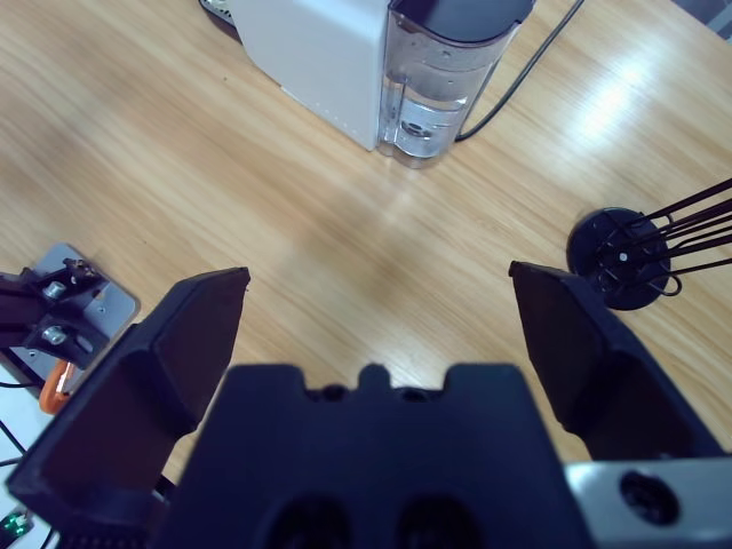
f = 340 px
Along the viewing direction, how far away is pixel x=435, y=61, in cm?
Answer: Around 22.4 cm
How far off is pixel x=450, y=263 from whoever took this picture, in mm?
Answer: Around 360 mm
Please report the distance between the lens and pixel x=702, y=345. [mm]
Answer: Around 358 mm
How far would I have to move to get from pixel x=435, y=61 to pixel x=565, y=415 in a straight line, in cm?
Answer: Around 22.9 cm
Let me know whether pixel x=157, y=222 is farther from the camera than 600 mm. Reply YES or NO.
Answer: NO
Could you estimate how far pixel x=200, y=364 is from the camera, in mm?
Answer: Around 93 mm
